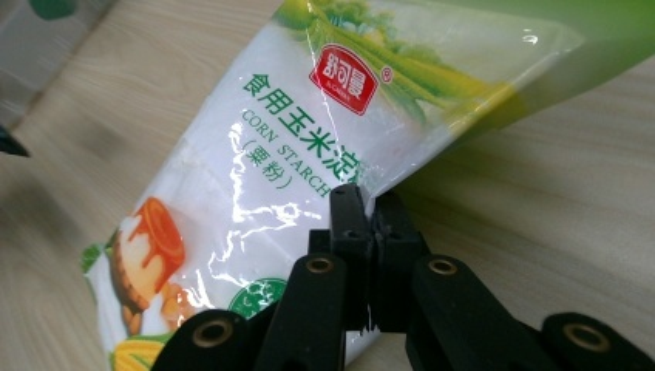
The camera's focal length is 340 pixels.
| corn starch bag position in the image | x=254, y=178 |
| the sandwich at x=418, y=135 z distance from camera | not in this picture |
